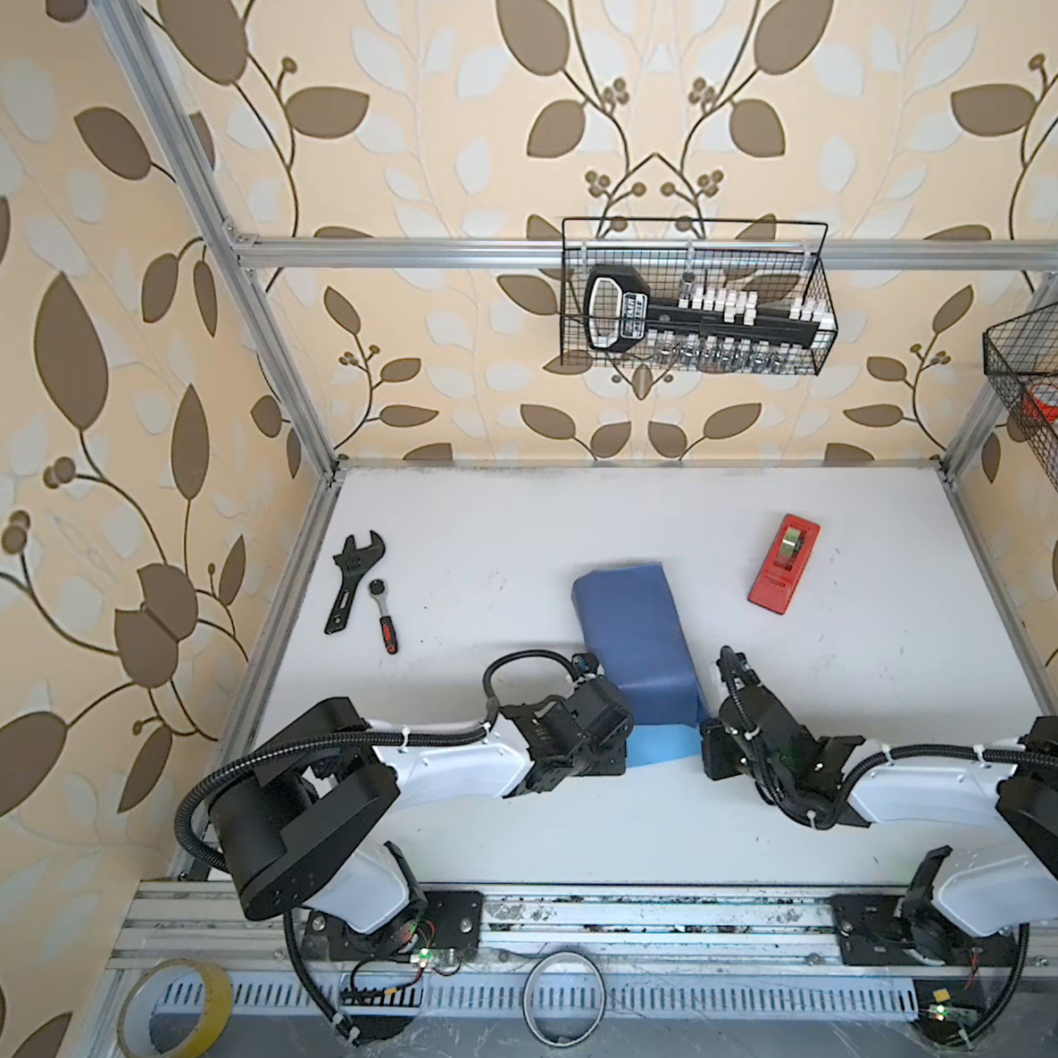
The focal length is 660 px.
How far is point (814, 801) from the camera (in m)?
0.650
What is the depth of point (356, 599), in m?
1.051
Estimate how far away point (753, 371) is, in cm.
90.4
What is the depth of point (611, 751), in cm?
71.3
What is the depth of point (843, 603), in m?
1.037
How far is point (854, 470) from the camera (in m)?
1.221
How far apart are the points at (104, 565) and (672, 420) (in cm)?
85.2
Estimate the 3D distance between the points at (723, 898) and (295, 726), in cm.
56.3
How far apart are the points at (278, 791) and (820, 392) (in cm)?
100.5
